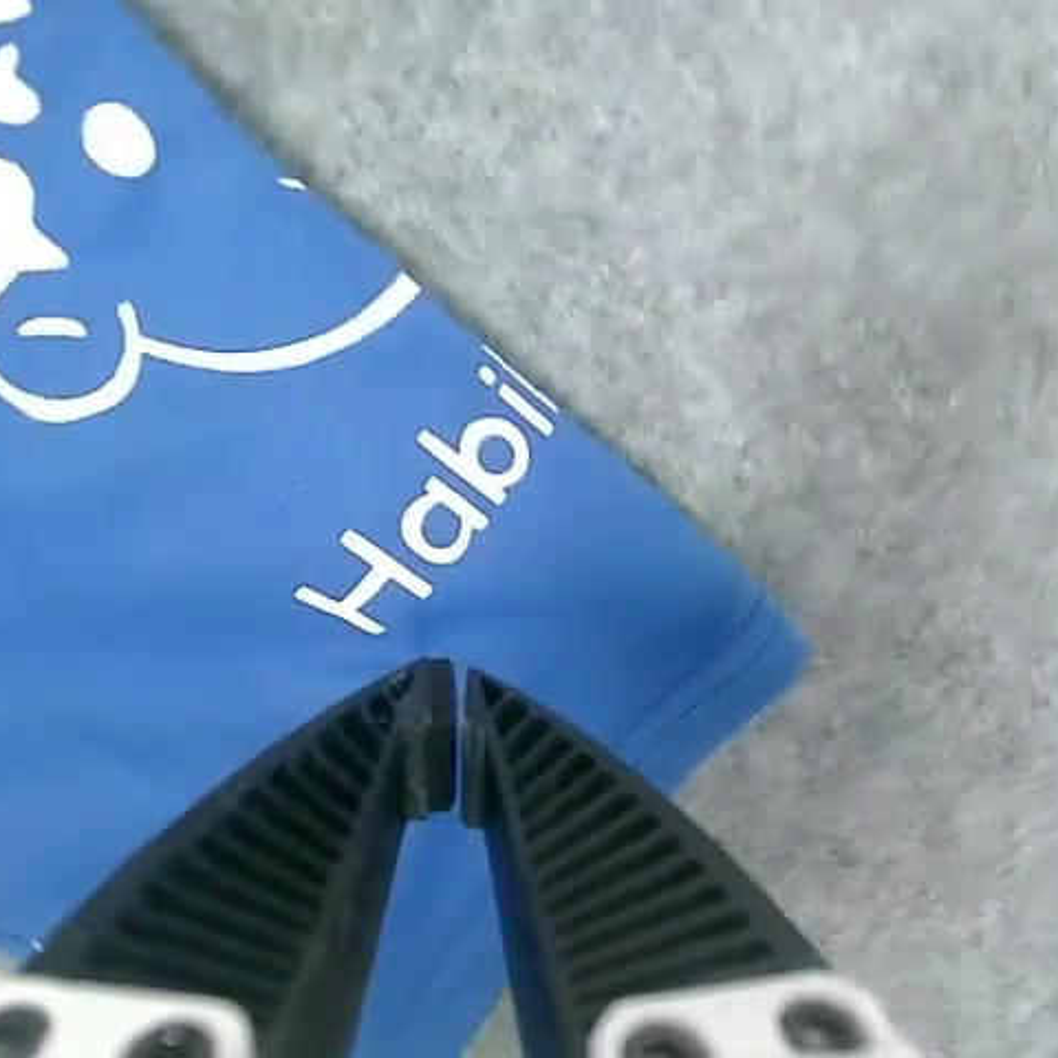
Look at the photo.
What gripper opening do I need for the white lettering @ (426, 519)? Roughly is fine.

15 millimetres

depth of the white lettering @ (426, 519)
Roughly is fine.

196 millimetres

